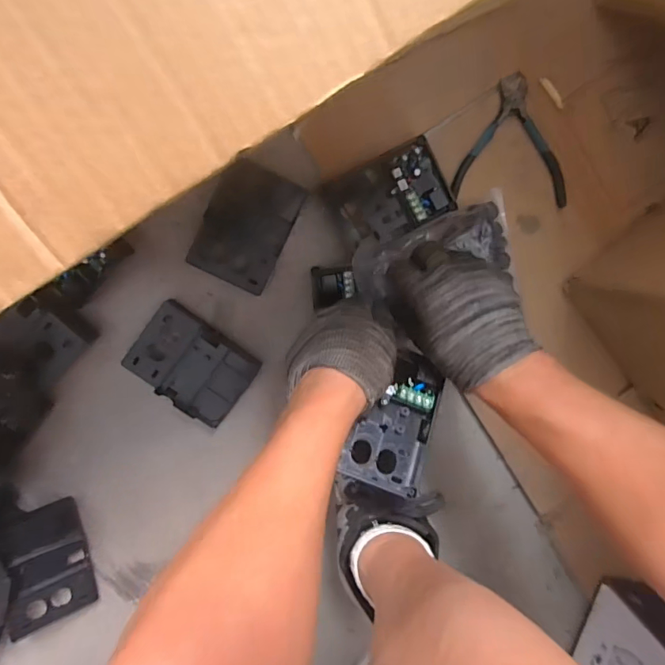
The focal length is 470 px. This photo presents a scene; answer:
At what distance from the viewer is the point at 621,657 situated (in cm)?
55.2

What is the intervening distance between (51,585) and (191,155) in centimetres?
54.0

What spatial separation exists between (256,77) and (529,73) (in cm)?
45.7

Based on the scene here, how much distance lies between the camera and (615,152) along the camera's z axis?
0.519 meters

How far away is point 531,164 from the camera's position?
51.1 centimetres

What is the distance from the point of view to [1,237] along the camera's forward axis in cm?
17.0

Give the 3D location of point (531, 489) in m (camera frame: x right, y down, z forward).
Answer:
(0.240, 0.189, 0.577)

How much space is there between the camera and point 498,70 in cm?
50.4

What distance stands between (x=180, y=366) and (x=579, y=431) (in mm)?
377

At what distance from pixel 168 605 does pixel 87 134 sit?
0.645 feet

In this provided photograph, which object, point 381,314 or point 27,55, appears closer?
point 27,55

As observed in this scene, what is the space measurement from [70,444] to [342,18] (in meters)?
0.521

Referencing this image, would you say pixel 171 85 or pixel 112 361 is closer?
pixel 171 85

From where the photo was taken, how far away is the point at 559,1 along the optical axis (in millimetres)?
490

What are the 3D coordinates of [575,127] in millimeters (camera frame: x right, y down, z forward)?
(267, -226, 513)

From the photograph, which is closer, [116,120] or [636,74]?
[116,120]

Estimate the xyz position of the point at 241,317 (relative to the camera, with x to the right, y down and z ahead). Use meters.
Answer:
(-0.098, -0.016, 0.505)

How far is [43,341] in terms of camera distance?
0.462m

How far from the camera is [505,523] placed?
0.591 m

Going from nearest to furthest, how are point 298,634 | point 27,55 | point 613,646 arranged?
point 27,55 → point 298,634 → point 613,646

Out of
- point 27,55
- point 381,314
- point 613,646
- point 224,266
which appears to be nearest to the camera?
point 27,55

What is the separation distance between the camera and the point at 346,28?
0.165m

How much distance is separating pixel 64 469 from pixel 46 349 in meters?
0.150
